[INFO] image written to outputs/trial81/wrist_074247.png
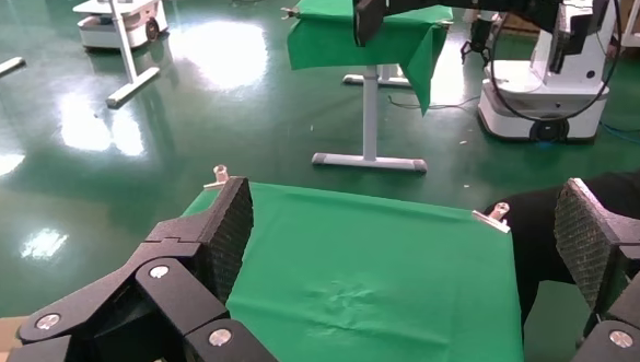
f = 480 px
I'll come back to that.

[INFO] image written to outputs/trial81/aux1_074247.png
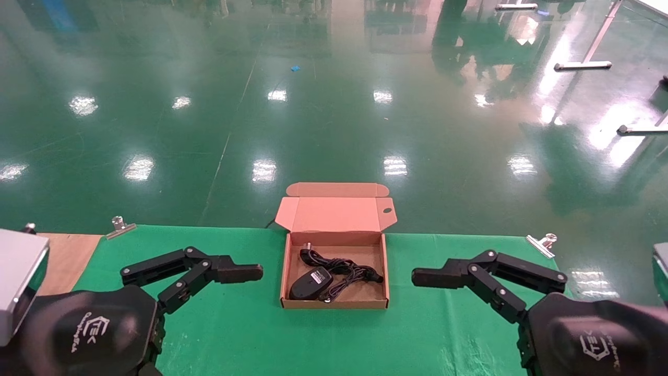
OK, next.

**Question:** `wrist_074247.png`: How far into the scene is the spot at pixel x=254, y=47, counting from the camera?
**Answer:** Approximately 13.3 feet.

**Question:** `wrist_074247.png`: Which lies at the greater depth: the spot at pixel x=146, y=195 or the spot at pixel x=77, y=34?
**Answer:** The spot at pixel x=77, y=34.

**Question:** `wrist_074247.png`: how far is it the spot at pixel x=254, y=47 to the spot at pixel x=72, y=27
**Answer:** Approximately 5.6 feet.

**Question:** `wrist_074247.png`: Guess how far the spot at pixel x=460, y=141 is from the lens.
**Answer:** Approximately 9.1 feet.

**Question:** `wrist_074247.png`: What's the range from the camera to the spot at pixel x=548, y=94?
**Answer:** Approximately 7.9 feet.

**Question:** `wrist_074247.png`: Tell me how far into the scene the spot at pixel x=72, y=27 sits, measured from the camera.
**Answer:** Approximately 14.6 feet.

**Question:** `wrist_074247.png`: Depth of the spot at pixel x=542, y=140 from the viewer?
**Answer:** Approximately 8.6 feet.

